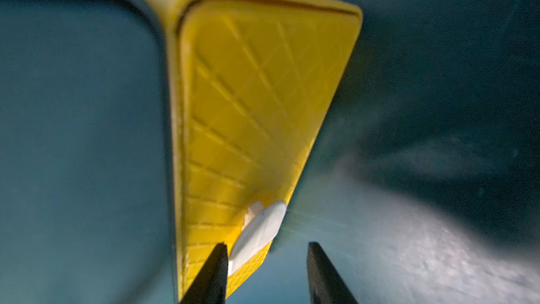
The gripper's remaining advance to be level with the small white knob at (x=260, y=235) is 12mm.
